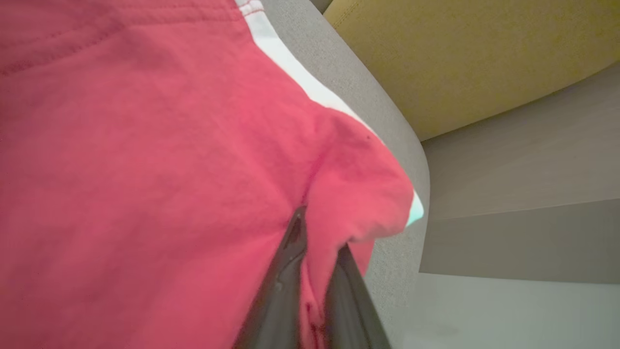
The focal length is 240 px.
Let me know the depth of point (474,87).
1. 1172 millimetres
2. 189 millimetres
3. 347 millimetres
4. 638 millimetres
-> 3
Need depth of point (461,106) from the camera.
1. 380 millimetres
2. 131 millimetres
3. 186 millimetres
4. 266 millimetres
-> 1
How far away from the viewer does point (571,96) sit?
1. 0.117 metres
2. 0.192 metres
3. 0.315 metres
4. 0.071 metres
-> 3
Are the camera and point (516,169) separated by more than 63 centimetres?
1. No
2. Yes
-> 1
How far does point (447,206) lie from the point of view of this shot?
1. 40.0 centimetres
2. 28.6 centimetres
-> 1
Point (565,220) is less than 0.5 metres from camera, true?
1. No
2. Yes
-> 2
